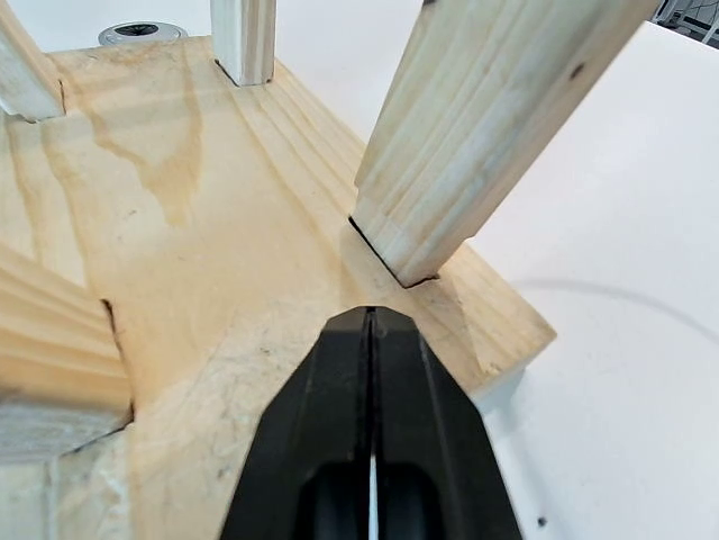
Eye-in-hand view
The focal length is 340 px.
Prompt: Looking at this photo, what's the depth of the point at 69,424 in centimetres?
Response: 7.5

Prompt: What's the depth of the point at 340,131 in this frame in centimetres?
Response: 18.1

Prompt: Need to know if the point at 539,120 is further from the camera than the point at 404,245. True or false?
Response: False

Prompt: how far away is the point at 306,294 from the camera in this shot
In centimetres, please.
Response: 11.5

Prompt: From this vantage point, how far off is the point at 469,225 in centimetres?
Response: 10.1

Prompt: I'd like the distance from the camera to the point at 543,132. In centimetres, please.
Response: 8.6

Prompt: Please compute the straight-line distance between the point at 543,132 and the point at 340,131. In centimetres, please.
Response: 12.1

